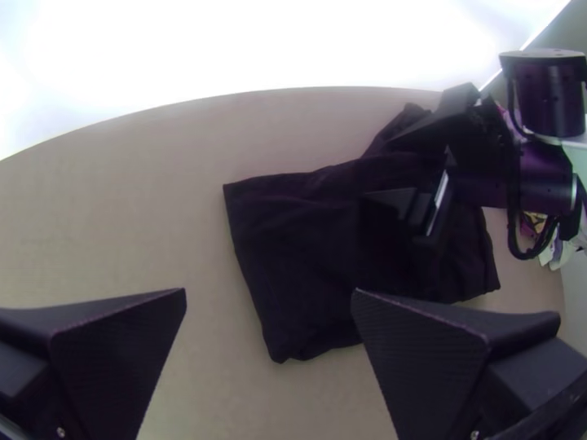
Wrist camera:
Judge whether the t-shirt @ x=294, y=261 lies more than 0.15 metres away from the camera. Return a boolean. True
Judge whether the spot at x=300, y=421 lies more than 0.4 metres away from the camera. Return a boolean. False
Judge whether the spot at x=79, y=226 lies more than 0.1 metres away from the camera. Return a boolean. True
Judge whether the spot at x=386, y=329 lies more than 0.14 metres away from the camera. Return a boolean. False
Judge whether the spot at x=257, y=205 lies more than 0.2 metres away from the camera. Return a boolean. True
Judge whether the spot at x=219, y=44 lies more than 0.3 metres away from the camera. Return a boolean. True
